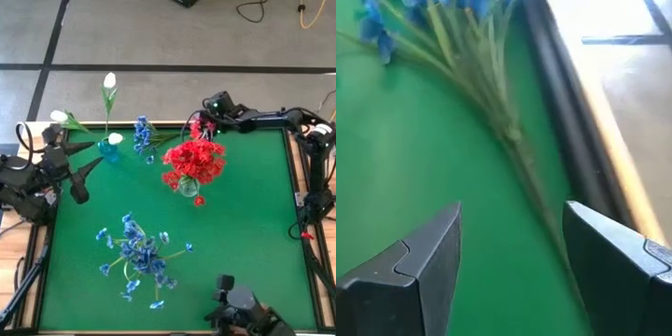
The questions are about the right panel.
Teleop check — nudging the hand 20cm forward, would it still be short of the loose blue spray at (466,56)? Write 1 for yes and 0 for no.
0
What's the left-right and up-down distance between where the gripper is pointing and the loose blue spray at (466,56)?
left by 2.7cm / up by 5.2cm
